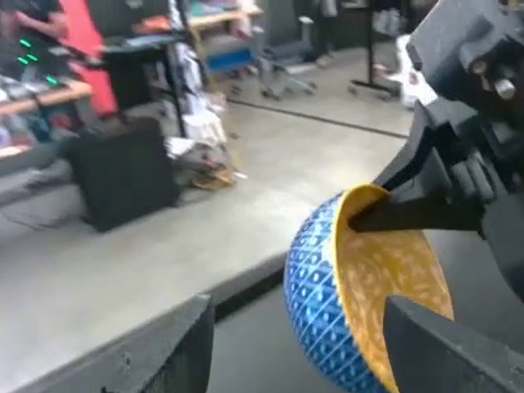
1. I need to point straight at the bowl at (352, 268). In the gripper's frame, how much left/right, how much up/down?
5.0 cm right, 5.9 cm down.
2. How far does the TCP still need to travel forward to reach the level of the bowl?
Approximately 16.1 cm.
